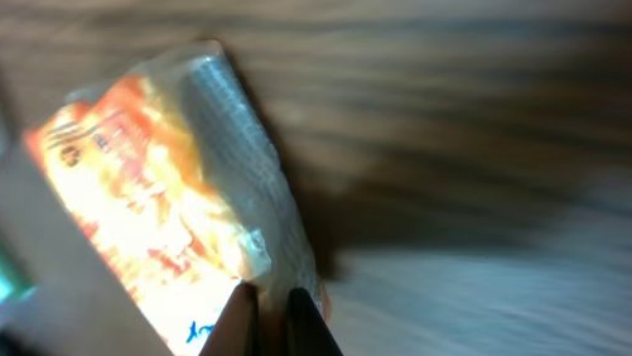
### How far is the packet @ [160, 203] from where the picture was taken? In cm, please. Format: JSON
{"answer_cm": 10.3}

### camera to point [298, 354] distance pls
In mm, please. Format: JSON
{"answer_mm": 65}

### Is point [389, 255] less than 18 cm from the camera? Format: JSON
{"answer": true}

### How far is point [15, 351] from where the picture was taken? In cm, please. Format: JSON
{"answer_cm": 45.0}

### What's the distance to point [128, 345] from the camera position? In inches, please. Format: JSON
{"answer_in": 9.4}

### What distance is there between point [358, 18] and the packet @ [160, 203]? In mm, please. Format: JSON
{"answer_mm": 68}

